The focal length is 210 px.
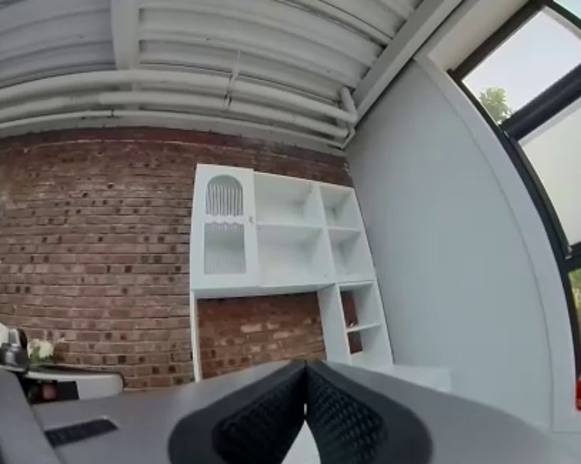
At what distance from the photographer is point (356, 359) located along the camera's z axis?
115.3cm

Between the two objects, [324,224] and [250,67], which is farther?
[250,67]

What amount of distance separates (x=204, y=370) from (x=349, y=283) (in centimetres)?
89.2

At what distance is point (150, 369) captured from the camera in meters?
0.844

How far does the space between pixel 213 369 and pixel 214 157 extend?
1.364 metres

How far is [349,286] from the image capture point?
3.691 ft

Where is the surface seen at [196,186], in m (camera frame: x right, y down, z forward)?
(-0.460, -0.228, 1.015)

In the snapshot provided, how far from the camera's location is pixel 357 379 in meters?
0.075

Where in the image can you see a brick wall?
(74, 246)

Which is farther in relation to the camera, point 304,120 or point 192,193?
point 304,120

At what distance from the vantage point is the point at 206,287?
32.98 inches

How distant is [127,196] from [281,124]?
122.4 centimetres

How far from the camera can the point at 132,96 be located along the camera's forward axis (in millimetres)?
1116

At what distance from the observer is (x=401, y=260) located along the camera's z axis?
1.320m

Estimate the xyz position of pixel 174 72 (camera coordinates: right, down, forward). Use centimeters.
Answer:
(-72.8, -101.0, 112.5)

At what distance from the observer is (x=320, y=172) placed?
1825 mm

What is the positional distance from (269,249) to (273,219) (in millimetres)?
204

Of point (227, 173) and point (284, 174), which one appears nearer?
point (227, 173)
